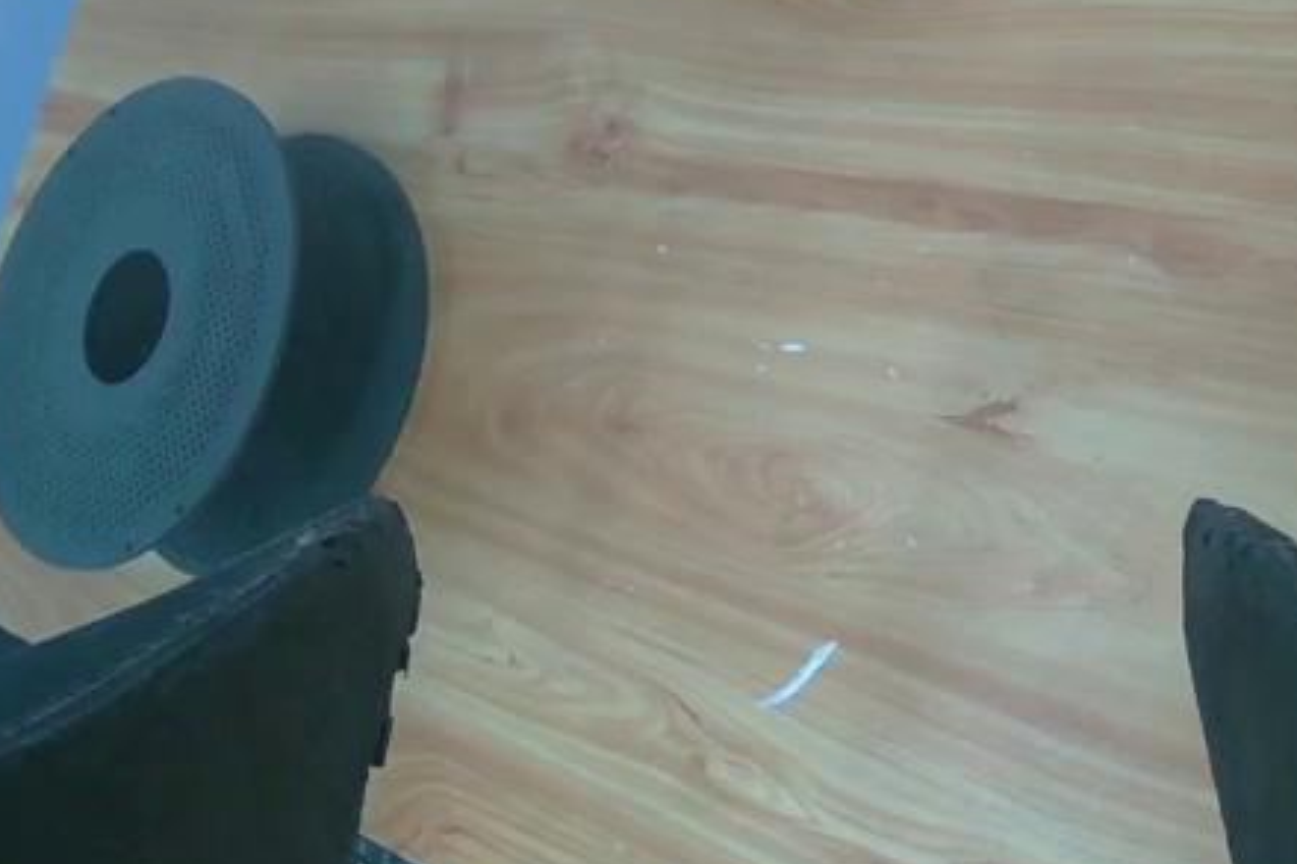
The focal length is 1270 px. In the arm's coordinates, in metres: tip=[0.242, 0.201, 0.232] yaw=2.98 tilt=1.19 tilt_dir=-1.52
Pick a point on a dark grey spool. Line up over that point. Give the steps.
Dark grey spool: at (207, 311)
Where the gripper would land: (1208, 637)
Offset right in the image ≈ -0.341 m
Offset up in the image ≈ 0.126 m
Image right, in the arm's axes = (cos(yaw), sin(yaw)) = (cos(2.98), sin(2.98)) = (-0.987, 0.161)
Image up, in the arm's axes = (-sin(yaw), cos(yaw)) = (-0.161, -0.987)
Move = offset right · image right + offset up · image up = -0.341 · (-0.987, 0.161) + 0.126 · (-0.161, -0.987) = (0.316, -0.179) m
Target = tip + move = (0.242, 0.201) + (0.316, -0.179) = (0.558, 0.022) m
Length of the move = √(0.316² + (-0.179)²) = 0.363 m
Lined up to begin with (within 0.02 m)? 0.363 ≥ 0.02, so no
